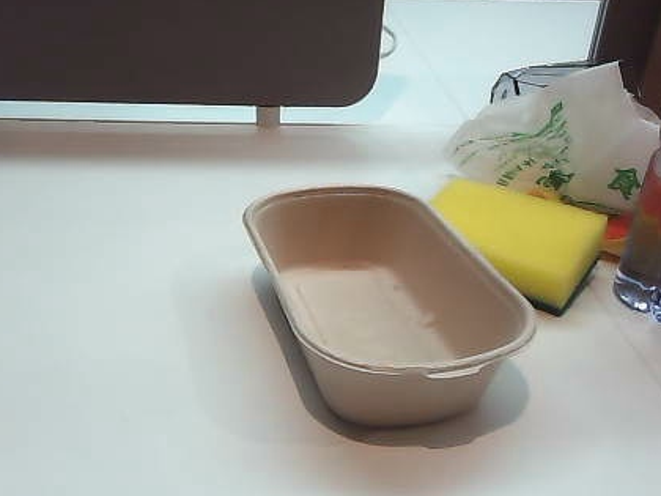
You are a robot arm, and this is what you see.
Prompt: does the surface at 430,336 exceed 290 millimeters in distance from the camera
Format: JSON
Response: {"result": true}

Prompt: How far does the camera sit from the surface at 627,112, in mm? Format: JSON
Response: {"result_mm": 465}

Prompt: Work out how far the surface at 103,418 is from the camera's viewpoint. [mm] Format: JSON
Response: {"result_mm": 318}

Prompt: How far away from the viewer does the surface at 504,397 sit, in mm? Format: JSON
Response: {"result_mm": 351}

